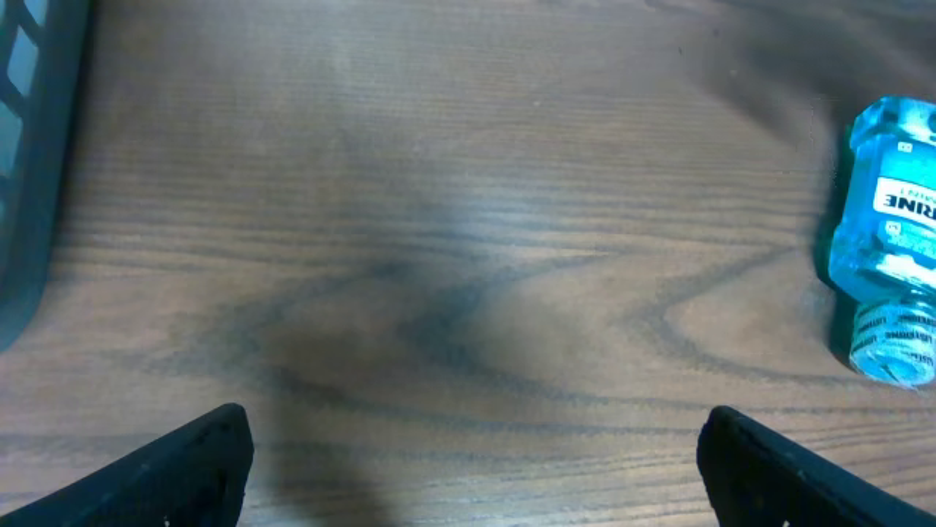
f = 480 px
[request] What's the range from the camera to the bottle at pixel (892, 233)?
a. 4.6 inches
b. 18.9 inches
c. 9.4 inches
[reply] c.
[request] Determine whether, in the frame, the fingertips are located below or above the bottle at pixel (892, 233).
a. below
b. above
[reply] a.
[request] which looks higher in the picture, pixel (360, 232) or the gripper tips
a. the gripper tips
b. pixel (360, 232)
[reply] b.
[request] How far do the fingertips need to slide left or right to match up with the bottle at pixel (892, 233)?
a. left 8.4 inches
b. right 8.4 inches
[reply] b.
